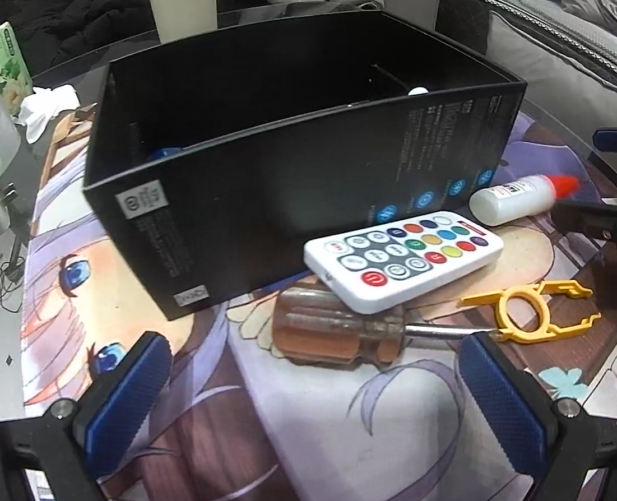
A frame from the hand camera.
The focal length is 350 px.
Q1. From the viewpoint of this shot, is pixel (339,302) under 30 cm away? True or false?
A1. true

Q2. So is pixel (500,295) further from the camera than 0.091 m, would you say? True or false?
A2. true

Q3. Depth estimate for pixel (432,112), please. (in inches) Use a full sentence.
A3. Pixel (432,112) lies at roughly 4.3 in from the camera.

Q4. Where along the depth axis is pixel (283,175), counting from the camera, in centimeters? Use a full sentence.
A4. The camera sees pixel (283,175) at a depth of 10.3 cm.

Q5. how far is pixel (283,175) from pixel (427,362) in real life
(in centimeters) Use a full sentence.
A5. The vector from pixel (427,362) to pixel (283,175) has a length of 8.7 cm.

